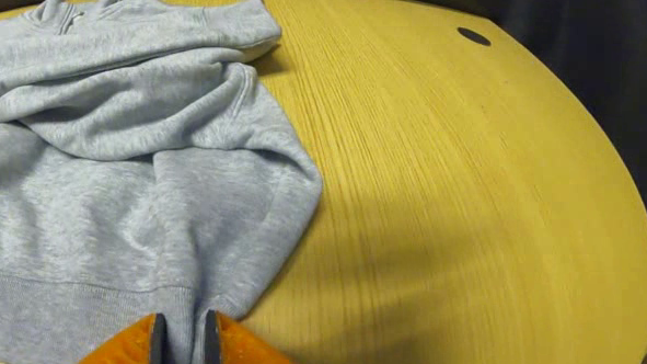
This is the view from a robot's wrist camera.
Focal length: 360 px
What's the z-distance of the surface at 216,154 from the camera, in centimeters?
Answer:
Around 19.7 centimeters.
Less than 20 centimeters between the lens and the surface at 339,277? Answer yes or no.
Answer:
yes
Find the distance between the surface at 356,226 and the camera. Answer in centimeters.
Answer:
Depth: 19.2 centimeters.
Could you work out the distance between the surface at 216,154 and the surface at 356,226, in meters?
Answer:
Straight line: 0.093 meters.
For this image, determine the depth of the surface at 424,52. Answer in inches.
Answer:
It's about 14.8 inches away.
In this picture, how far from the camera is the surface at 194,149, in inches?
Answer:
7.7 inches, roughly.
